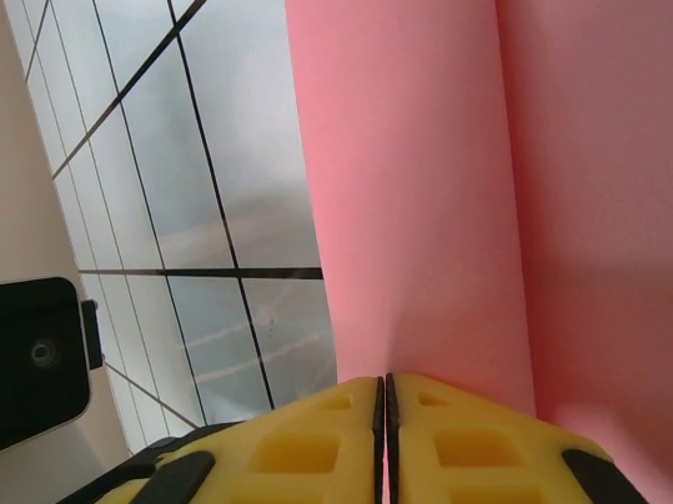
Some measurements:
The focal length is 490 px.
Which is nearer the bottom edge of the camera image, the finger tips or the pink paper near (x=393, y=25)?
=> the finger tips
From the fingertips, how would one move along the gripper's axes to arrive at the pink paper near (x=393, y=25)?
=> 0.1 centimetres to the right, 6.4 centimetres up and 2.3 centimetres forward
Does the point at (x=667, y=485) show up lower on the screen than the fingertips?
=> yes
